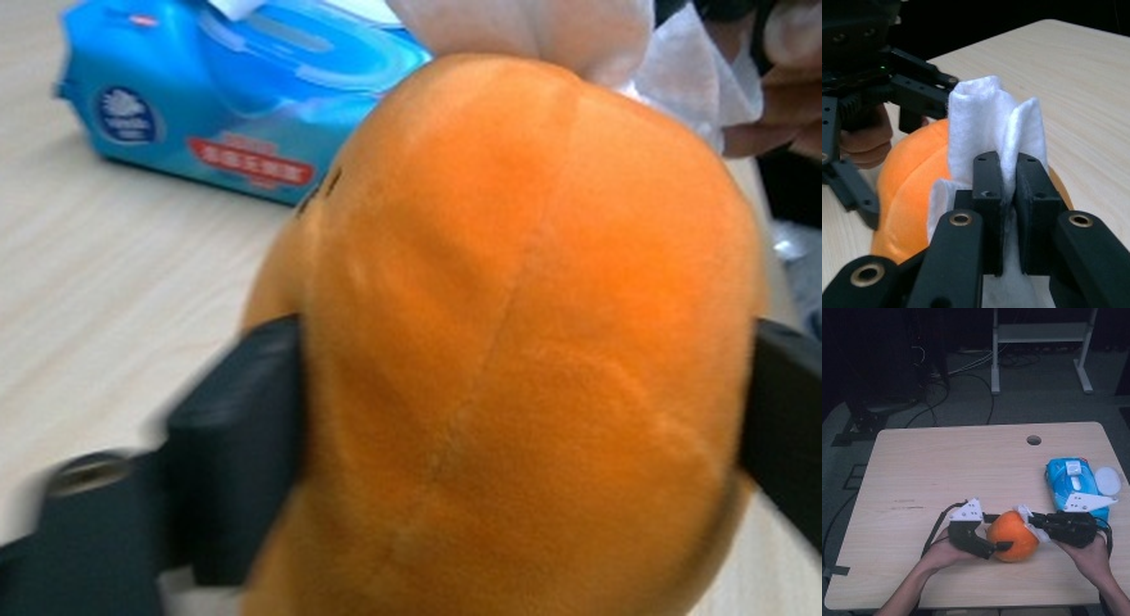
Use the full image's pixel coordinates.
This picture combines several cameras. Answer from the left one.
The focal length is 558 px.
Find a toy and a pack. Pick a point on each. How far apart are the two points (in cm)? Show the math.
Toy: at (514, 337), depth: about 7.3 cm
Pack: at (242, 106), depth: about 24.1 cm
Offset across the image: about 13.8 cm
Depth offset = 24.1 - 7.3 = 16.8 cm
Straight-line distance = sqrt(offset across the image^2 + depth offset^2) = sqrt(13.8^2 + 16.8^2) = 21.7 cm
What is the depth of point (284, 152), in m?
0.250
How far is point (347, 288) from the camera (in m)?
0.078
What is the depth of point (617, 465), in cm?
7.4
